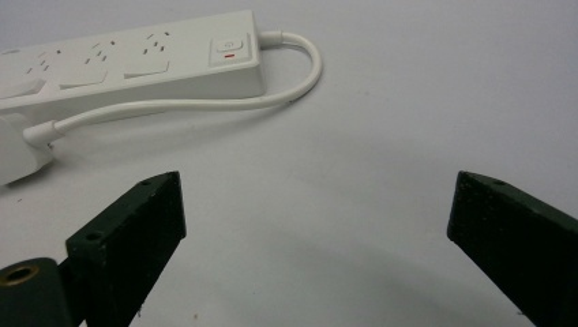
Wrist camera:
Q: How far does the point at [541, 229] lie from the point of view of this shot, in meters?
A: 0.066 m
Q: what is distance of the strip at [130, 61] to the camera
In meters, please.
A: 0.211 m
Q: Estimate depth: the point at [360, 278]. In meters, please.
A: 0.123 m
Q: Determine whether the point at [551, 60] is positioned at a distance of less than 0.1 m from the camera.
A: no
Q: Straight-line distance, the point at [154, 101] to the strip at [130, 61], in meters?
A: 0.066 m
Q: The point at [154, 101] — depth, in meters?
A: 0.170 m
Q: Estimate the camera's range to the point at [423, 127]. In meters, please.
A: 0.173 m
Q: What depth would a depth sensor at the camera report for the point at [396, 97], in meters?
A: 0.192 m
